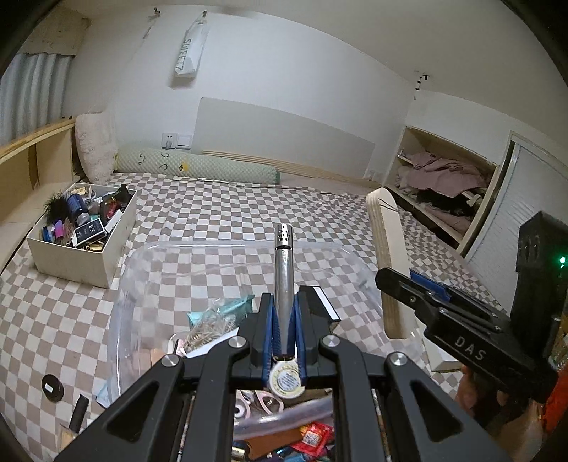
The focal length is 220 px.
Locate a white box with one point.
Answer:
(89, 249)

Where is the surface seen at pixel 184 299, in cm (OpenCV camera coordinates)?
(-21.7, 12.4, 44.0)

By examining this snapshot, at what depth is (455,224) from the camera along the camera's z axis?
3.486 feet

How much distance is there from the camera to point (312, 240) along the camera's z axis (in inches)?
30.54

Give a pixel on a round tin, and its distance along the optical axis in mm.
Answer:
(286, 379), 241 mm

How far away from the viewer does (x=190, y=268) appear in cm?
32.1

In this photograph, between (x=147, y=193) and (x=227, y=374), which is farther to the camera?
(x=147, y=193)

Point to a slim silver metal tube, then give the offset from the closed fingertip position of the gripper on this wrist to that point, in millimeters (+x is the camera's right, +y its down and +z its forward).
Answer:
[284,281], offset (2, -15, -17)

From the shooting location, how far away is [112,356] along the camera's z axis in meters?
0.136

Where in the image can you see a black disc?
[52,387]

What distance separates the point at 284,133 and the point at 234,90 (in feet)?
1.236

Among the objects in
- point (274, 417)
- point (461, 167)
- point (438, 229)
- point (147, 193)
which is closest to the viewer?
point (274, 417)

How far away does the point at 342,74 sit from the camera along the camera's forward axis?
95.0 cm

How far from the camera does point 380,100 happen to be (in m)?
1.102

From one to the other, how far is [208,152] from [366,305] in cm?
107.7

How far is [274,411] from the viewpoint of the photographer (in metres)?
0.223

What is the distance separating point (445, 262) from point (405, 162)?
868 mm

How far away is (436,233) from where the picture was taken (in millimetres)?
1172

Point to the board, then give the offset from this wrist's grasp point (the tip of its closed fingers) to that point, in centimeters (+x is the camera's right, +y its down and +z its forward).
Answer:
(389, 263), offset (8.4, -1.9, 2.4)

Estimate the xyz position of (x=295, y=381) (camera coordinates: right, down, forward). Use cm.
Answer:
(1.8, 17.9, 24.2)

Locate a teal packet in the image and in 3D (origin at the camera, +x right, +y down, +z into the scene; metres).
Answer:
[227, 307], at (-0.093, 0.111, 0.358)

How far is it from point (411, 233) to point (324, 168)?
674 mm

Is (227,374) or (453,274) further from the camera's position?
(453,274)
